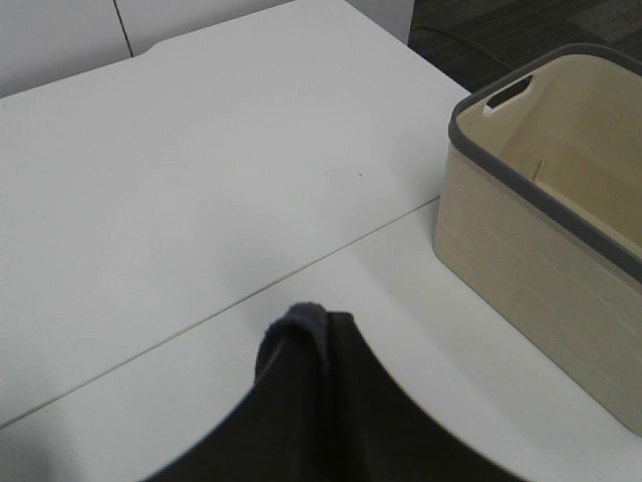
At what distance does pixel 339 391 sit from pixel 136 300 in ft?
1.855

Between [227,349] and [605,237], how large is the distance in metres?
0.393

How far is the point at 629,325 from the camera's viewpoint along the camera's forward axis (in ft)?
1.391

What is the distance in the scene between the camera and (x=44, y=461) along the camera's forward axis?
49.0 centimetres

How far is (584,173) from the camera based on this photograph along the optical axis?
25.91 inches

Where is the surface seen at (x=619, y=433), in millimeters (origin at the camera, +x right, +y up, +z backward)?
(300, -214, -499)

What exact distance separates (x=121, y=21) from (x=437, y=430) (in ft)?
3.317

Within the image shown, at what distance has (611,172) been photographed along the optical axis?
62.7 cm

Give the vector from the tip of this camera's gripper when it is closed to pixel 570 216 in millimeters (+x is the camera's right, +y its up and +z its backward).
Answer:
(208, 34, -293)

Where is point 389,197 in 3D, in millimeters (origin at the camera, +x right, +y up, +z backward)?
(101, 31, -708)

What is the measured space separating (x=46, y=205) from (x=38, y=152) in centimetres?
12.3

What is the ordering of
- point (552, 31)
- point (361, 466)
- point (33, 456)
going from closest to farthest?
point (361, 466) → point (33, 456) → point (552, 31)

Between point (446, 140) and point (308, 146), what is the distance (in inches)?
8.63

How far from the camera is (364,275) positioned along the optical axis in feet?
2.044

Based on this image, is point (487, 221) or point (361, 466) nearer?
point (361, 466)

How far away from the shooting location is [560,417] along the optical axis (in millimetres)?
510

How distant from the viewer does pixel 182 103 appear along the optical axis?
0.851m

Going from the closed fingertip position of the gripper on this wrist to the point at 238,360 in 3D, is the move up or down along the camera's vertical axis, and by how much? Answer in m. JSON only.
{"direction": "down", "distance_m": 0.126}

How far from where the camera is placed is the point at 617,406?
494 millimetres

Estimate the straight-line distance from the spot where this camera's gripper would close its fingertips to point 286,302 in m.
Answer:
0.485

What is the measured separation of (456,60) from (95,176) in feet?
6.020

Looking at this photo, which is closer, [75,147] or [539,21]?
[75,147]

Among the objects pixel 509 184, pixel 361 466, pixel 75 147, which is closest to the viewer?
pixel 361 466

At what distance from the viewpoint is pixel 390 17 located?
1389mm

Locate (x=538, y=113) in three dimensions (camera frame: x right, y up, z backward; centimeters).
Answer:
(27.6, 13.2, -62.8)

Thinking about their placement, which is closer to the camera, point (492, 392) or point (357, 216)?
point (492, 392)

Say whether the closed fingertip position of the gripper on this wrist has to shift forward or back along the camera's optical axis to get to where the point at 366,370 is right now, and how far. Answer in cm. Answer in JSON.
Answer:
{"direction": "back", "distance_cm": 3.2}
